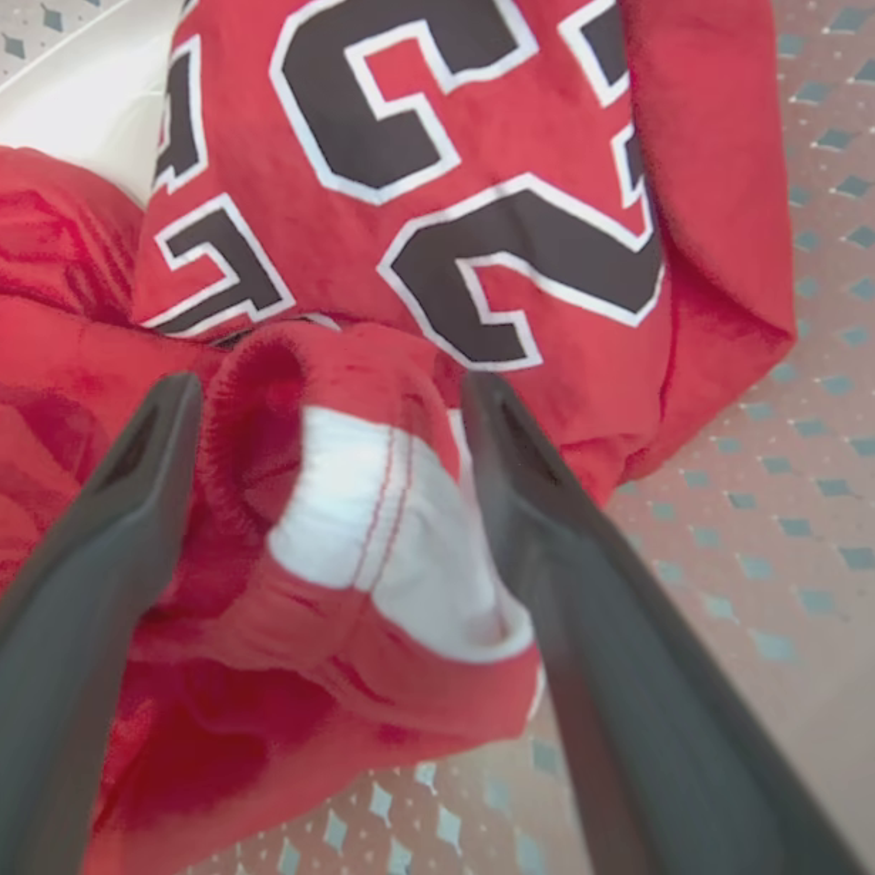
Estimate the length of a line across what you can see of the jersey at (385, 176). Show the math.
Physical span ~ 13.5 cm
Opposite edges: (155, 176), (784, 176)
Span in pixels = 784 - 155 = 629 px
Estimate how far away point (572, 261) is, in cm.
13.5
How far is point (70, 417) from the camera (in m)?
0.148
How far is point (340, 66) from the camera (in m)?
0.129
